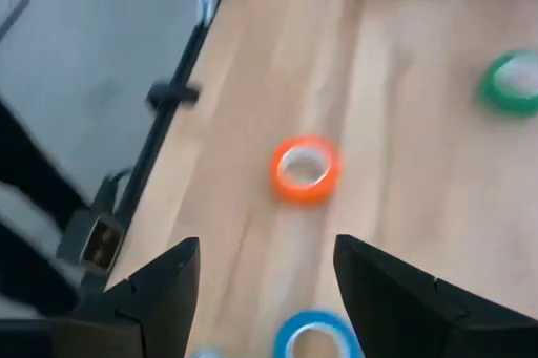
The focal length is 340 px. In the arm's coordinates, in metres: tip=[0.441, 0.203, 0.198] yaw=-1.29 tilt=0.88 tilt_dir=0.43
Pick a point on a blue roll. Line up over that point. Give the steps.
Blue roll: at (317, 346)
Spot straight below the gripper: (286, 324)
Offset right in the picture ≈ 0.023 m
Offset up in the picture ≈ -0.013 m
Picture right, in the arm's axes = (cos(yaw), sin(yaw)) = (cos(-1.29), sin(-1.29)) = (0.277, -0.961)
Picture up, in the arm's axes = (-sin(yaw), cos(yaw)) = (0.961, 0.277)
Move = offset right × picture right + offset up × picture up = 0.023 × (0.277, -0.961) + (-0.013) × (0.961, 0.277) = (-0.006, -0.026) m
Goal = tip + move = (0.441, 0.203) + (-0.006, -0.026) = (0.435, 0.177) m
Length of the move = √((-0.006)² + (-0.026)²) = 0.027 m
Lined up already (within 0.02 m)? 0.027 ≥ 0.02, so no
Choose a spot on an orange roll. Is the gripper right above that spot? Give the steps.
Orange roll: at (305, 167)
Spot straight below the gripper: (286, 324)
Offset right in the picture ≈ 0.027 m
Offset up in the picture ≈ 0.136 m
Picture right, in the arm's axes = (cos(yaw), sin(yaw)) = (cos(-1.29), sin(-1.29)) = (0.277, -0.961)
Picture up, in the arm's axes = (-sin(yaw), cos(yaw)) = (0.961, 0.277)
Move = offset right × picture right + offset up × picture up = 0.027 × (0.277, -0.961) + 0.136 × (0.961, 0.277) = (0.138, 0.012) m
Goal = tip + move = (0.441, 0.203) + (0.138, 0.012) = (0.579, 0.215) m
Length of the move = √(0.138² + 0.012²) = 0.139 m
Lined up (within 0.02 m)? 0.139 ≥ 0.02, so no
